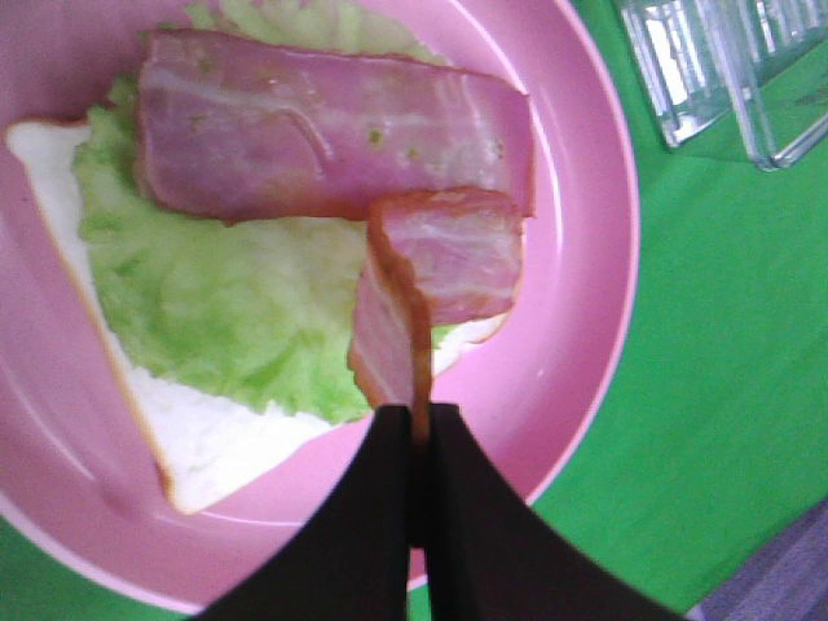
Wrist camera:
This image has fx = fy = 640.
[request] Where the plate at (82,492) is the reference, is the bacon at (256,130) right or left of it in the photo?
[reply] Right
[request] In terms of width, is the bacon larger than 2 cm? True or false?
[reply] True
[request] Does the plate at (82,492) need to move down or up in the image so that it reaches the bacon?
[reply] Up
